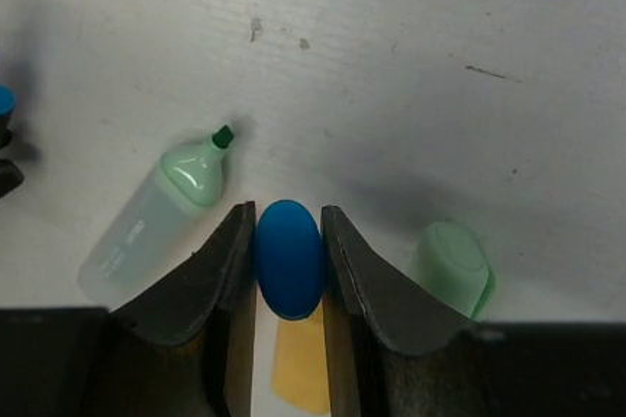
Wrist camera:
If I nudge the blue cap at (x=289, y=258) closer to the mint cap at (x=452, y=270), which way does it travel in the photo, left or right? Right
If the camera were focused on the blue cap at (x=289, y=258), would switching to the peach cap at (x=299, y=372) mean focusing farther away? Yes
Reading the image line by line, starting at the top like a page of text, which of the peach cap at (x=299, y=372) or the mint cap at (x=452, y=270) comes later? The peach cap
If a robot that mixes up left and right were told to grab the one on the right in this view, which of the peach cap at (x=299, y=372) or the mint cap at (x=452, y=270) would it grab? The peach cap
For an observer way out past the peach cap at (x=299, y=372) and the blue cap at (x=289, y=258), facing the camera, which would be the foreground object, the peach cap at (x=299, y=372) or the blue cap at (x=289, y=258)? The peach cap
